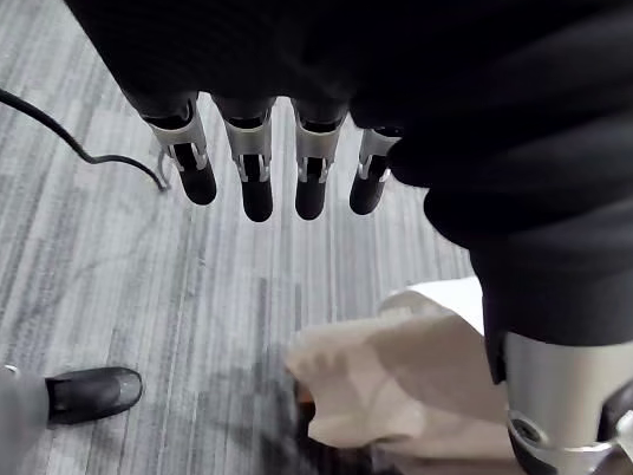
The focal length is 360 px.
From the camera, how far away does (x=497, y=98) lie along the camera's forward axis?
49mm

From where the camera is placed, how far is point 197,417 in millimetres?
543

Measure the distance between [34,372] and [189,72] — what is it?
23.57 inches

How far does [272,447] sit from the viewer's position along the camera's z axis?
56.0cm

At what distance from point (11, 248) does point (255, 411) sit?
446 millimetres

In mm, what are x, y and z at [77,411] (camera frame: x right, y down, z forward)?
(-321, 235, 478)

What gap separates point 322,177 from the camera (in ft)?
0.568

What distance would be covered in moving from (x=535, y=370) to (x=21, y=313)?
0.657 metres

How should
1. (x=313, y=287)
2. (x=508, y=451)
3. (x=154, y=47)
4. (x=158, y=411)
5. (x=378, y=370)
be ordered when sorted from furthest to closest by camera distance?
(x=313, y=287) → (x=158, y=411) → (x=378, y=370) → (x=508, y=451) → (x=154, y=47)

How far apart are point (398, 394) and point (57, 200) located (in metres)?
0.600

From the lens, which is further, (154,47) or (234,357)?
(234,357)

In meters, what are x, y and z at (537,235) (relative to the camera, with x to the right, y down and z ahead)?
(0.034, 0.000, 0.053)

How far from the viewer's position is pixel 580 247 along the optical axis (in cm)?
5.1

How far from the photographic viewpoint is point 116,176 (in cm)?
64.5

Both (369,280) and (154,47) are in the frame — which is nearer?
(154,47)

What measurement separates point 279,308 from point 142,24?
0.607 m

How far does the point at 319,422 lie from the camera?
1.532 feet

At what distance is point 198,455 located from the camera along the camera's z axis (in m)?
0.525

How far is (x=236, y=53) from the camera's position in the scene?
75 mm

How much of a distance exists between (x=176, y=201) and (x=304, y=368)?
1.256 feet

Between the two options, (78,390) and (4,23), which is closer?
(78,390)

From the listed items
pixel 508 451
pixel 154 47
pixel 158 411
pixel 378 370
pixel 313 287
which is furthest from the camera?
pixel 313 287

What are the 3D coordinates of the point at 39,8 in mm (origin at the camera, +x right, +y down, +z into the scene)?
(-516, -424, 708)
